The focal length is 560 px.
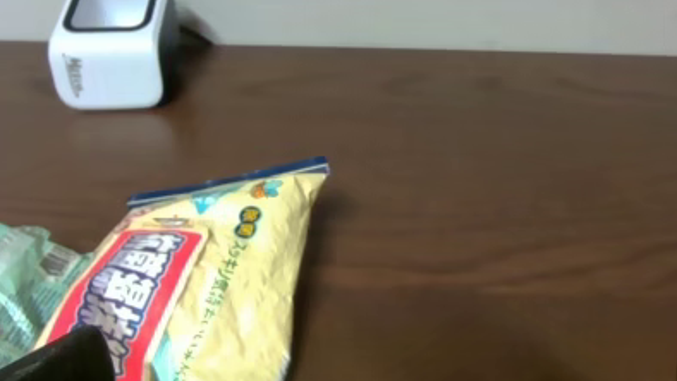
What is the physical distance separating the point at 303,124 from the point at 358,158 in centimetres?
7.0

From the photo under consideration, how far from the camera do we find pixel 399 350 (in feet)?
0.912

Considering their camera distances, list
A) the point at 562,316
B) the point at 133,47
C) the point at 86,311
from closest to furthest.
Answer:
the point at 86,311, the point at 562,316, the point at 133,47

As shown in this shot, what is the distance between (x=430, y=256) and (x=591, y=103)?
0.826ft

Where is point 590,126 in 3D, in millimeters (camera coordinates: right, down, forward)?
(209, -53, 445)

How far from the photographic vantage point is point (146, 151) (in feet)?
1.435

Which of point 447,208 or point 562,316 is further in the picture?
point 447,208

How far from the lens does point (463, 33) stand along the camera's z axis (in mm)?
567

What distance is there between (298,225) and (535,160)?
20.9 centimetres

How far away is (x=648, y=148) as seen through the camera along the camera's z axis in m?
0.415

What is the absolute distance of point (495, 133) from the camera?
0.440 meters

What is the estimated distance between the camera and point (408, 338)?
0.284m

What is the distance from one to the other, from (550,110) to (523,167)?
9.6 cm

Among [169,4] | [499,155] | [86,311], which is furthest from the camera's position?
[169,4]

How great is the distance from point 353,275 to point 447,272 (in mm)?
55

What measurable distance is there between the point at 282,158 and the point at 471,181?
140 millimetres

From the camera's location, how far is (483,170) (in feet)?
1.307

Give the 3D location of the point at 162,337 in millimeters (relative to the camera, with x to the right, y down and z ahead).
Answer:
(-74, 62, 244)

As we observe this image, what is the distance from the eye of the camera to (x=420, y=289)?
310 millimetres

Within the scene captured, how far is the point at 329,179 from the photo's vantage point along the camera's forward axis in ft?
1.306

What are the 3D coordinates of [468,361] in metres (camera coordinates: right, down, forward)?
(0.064, 0.084, 0.271)

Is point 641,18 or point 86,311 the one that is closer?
point 86,311

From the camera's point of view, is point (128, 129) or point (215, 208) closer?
point (215, 208)
